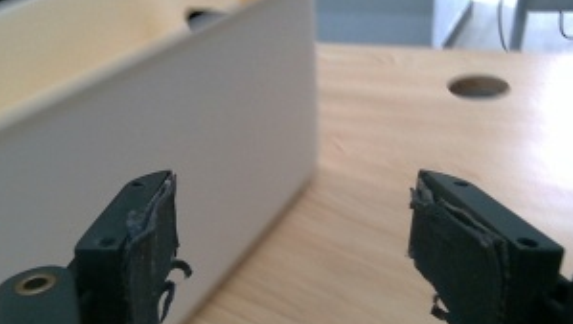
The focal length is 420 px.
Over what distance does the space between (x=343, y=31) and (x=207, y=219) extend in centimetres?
175.7

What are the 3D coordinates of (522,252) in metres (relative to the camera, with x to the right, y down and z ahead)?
(0.038, 0.015, 0.069)

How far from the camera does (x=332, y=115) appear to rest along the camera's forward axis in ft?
1.266

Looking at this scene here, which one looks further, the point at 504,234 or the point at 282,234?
the point at 282,234

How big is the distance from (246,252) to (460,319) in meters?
0.180

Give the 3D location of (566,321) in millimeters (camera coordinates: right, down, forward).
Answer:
(44, 25, 68)

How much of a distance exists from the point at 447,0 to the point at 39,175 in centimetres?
192.9

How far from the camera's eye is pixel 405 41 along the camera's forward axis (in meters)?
1.765

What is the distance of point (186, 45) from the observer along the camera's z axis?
6.60 inches

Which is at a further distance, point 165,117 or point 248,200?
point 248,200

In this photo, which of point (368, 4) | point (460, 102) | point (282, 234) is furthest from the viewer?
point (368, 4)

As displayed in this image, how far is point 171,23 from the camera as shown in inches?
13.18

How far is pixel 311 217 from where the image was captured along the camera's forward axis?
27.8 cm

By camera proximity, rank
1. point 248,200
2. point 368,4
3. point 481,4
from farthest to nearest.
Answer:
point 481,4, point 368,4, point 248,200

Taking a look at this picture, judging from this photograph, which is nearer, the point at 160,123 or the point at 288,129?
the point at 160,123

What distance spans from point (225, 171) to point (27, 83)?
174 mm

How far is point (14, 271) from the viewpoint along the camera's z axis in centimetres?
13.3

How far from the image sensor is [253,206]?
0.247 m

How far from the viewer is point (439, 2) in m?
1.700

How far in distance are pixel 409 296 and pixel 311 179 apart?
0.118 m

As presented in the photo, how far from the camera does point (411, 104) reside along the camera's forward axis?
382 millimetres

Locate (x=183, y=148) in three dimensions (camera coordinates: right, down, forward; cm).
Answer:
(-4.6, -0.6, 18.3)

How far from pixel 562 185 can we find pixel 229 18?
23.0cm
